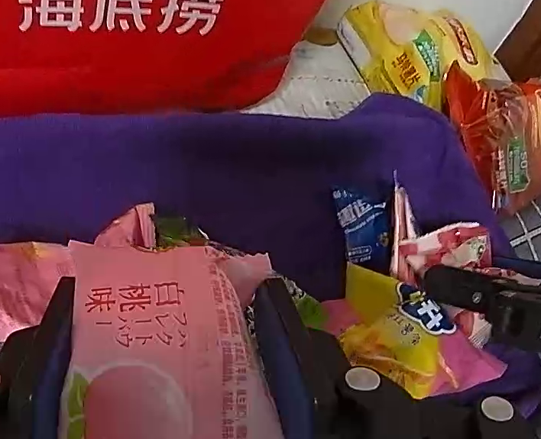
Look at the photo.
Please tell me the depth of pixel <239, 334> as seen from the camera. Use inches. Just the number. 4.0
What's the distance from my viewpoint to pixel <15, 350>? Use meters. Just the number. 0.078
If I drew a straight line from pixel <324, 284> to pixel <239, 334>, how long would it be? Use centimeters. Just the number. 16.7
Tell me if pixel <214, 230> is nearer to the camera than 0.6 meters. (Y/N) Y.
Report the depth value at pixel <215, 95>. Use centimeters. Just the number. 27.0
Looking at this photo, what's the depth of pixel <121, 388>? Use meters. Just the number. 0.086
